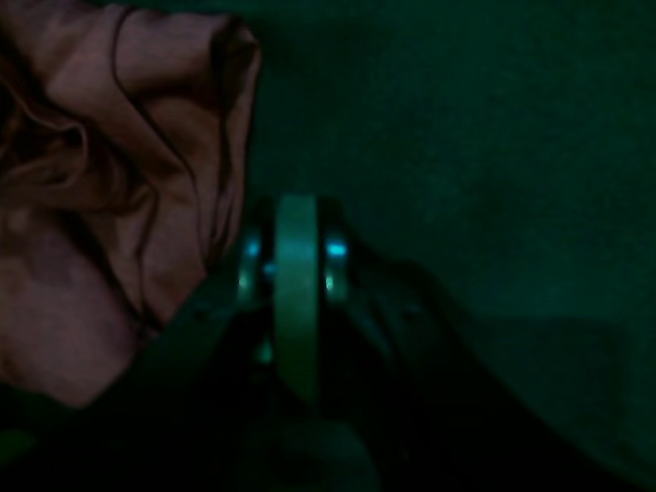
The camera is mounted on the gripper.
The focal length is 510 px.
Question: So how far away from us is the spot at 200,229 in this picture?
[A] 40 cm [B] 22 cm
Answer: B

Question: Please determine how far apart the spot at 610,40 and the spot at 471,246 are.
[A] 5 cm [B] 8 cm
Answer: B

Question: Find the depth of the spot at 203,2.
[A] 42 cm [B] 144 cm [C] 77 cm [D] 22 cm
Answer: D

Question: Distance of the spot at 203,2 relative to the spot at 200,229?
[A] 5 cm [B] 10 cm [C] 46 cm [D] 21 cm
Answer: B

